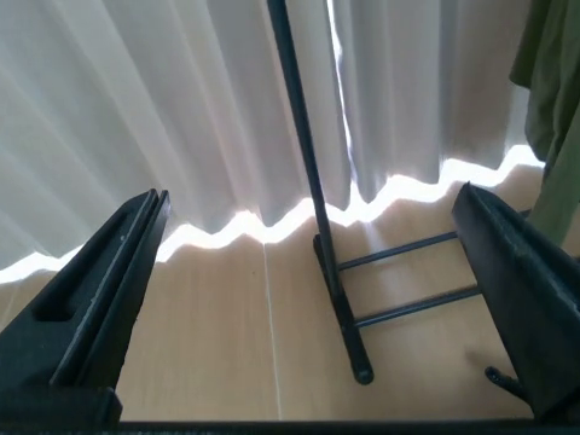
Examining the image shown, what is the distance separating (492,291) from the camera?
0.170 metres

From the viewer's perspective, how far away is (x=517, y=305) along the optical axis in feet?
0.498

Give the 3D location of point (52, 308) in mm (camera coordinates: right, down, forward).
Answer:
(-81, 31, 130)

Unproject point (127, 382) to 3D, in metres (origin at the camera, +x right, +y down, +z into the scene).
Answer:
(-0.381, 0.387, 0.899)

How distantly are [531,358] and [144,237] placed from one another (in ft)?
0.528

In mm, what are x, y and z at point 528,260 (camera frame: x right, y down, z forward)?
(92, 16, 150)

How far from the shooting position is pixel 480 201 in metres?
0.188

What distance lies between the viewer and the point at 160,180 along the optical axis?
3.057 feet

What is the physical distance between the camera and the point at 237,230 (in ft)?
3.604

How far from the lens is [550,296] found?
0.445 feet

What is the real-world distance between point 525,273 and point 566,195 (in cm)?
42.3

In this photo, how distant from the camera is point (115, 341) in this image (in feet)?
0.449

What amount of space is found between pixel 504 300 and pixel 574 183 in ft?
1.337

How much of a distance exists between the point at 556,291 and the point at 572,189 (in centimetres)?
42.8

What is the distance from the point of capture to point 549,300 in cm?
13.5

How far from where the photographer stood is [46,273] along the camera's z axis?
44.96 inches
